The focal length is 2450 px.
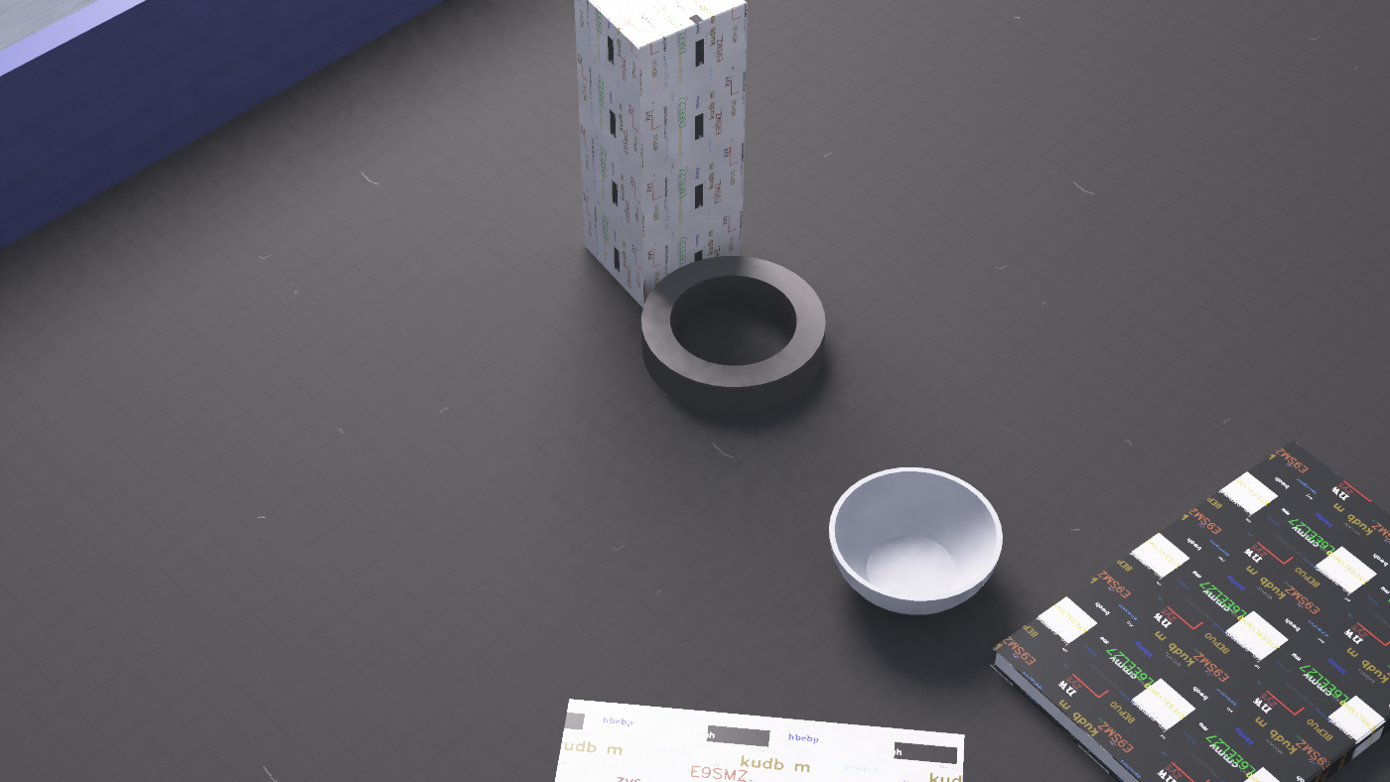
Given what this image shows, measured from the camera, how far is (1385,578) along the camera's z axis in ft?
4.411

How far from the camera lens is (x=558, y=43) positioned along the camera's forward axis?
5.517ft

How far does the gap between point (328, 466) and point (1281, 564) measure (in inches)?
21.33

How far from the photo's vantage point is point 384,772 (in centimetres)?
127.5

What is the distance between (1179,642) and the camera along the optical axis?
1314mm

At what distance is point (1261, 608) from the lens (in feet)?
4.363

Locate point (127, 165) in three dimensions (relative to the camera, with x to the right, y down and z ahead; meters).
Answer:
(-0.366, -0.146, 1.581)

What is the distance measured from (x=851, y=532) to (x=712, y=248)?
0.232 metres

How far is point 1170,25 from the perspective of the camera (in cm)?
169.7

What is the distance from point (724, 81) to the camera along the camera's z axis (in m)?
1.415

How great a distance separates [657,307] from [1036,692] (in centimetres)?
34.0

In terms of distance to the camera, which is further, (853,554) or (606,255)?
(606,255)

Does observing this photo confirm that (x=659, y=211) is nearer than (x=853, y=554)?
No

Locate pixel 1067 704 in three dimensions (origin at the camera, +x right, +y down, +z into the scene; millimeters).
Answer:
(196, 164, 1286)

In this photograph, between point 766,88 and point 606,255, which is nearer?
point 606,255

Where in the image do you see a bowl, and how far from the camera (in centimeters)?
[914,540], 137.7 centimeters

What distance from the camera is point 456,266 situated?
153.2 centimetres

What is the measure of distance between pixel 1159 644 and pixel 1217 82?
49.6 centimetres
